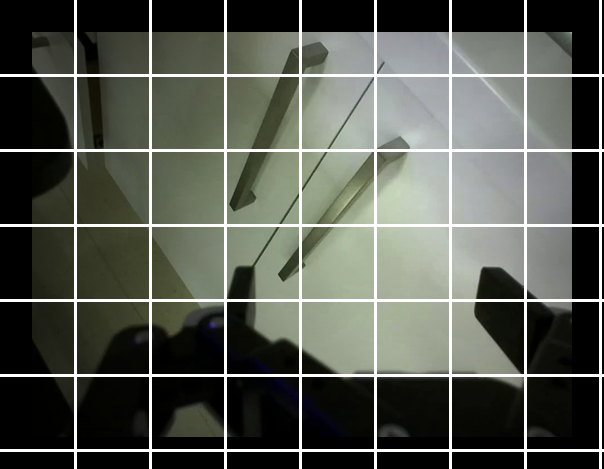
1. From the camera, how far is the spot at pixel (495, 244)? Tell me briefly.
Estimated at 12.0 in.
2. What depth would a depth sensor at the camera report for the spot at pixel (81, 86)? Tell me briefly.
The depth is 30.3 in.
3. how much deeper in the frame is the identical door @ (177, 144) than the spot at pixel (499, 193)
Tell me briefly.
The gap is 14.1 in.
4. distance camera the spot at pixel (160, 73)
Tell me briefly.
Around 22.9 in.
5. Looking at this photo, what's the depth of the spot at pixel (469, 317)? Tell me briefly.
13.9 in or so.
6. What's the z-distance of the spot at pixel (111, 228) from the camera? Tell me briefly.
About 40.0 in from the camera.
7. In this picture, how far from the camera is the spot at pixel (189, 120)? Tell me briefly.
22.7 in from the camera.
